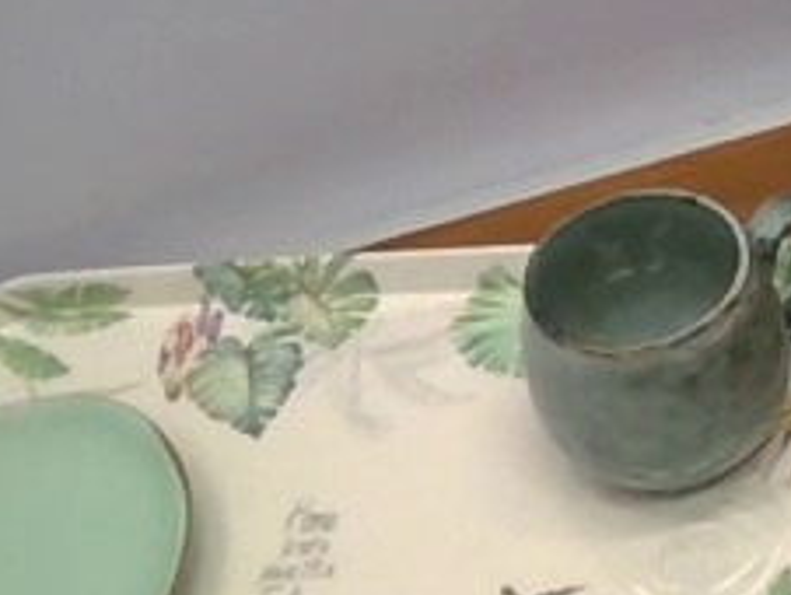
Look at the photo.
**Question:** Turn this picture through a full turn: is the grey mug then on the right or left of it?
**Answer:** right

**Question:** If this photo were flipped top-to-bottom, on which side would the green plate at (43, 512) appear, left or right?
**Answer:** left

